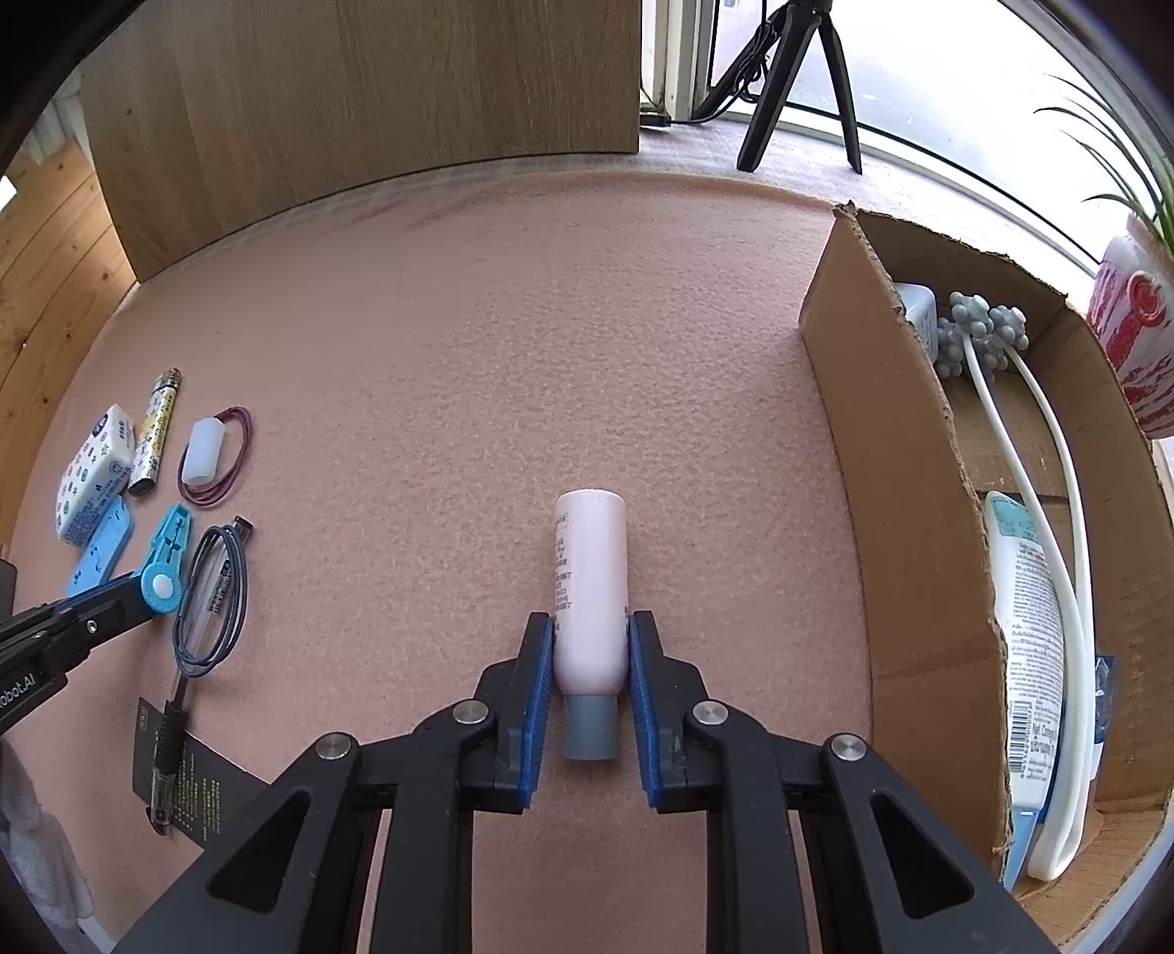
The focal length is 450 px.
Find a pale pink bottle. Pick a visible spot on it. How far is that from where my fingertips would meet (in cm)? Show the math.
Where the fingertips would meet: pixel (592, 634), depth ≈ 12.9 cm
Pale pink bottle: pixel (591, 579), depth ≈ 11.3 cm
Ahead = object depth - fingertip depth = 11.3 - 12.9 = -1.6 cm
Right of the fingertips ≈ -0.1 cm
Down from the fingertips ≈ -1.9 cm
Distance = √(ahead² + right² + down²) = √((-1.6)² + (-0.1)² + (-1.9)²) = 2.5 cm
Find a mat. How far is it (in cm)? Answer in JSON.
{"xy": [513, 330], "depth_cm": 17.6}
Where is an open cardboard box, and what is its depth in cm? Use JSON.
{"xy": [880, 456], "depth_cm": 11.5}
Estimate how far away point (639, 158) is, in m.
0.25
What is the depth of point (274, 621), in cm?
12.9
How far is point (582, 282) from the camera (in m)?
0.19
